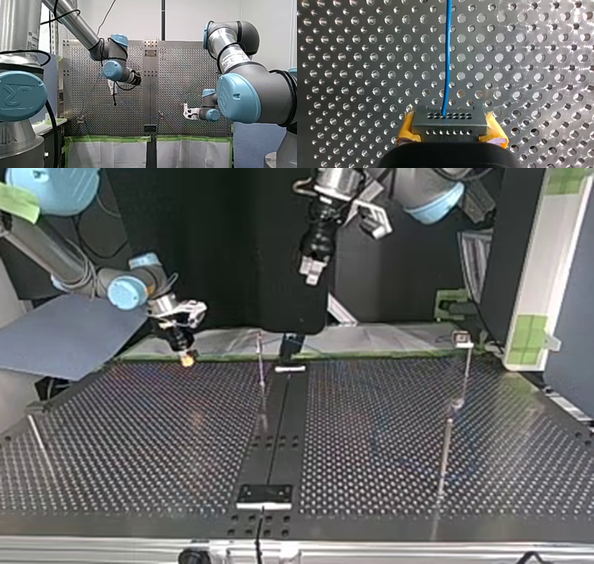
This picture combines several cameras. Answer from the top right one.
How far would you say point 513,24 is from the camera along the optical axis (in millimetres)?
215

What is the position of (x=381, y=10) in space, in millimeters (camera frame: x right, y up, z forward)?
(-71, 87, 231)

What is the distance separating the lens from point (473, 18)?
0.718 ft

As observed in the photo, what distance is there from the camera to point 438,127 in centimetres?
11.4

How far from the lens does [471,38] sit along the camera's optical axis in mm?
223

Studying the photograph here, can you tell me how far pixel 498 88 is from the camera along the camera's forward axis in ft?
0.749

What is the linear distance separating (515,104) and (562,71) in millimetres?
58

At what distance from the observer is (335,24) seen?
0.794 ft

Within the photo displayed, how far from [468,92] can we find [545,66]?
8.4 centimetres

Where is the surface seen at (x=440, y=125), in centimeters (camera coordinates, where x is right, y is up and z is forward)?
(-0.3, -1.9, 11.4)

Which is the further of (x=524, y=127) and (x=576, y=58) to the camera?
(x=524, y=127)

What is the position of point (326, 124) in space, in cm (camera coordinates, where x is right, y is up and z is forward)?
(-15.2, -4.4, 26.8)

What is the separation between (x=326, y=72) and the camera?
0.255 meters

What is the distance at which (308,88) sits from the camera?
0.861 feet

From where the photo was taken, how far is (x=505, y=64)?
8.77 inches

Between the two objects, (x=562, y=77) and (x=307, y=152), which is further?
(x=307, y=152)

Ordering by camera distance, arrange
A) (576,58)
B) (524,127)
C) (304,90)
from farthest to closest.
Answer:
(304,90)
(524,127)
(576,58)

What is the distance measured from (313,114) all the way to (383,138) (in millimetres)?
96

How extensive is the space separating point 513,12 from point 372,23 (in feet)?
0.498

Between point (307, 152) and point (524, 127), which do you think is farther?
point (307, 152)

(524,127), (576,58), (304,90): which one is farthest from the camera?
(304,90)

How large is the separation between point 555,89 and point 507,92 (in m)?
0.049

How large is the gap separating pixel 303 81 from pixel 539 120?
0.283 metres
